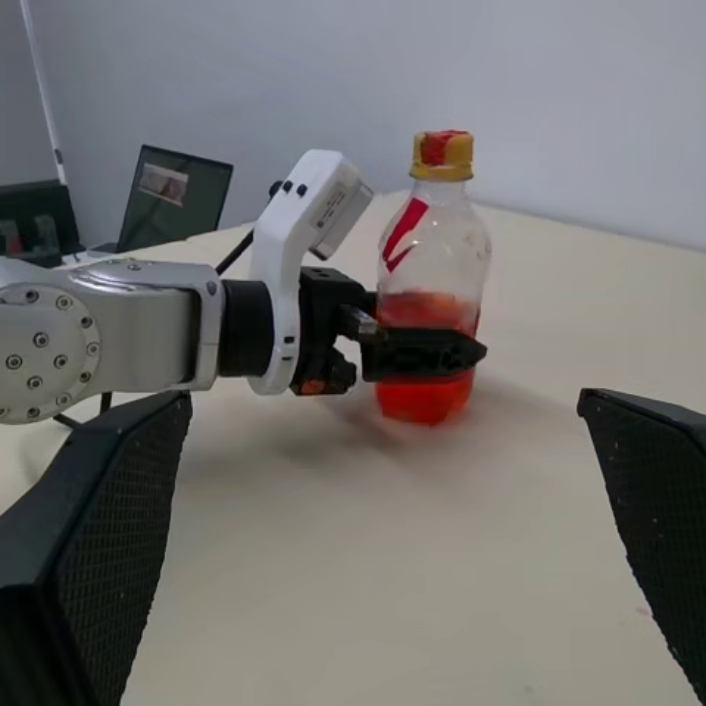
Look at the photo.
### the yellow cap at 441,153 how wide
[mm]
That'd be about 28 mm.

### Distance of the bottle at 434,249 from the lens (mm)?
That's 292 mm.

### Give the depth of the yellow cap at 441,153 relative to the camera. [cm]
The camera is 28.0 cm from the yellow cap at 441,153.

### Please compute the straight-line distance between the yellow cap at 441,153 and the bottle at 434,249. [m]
About 0.046 m apart.

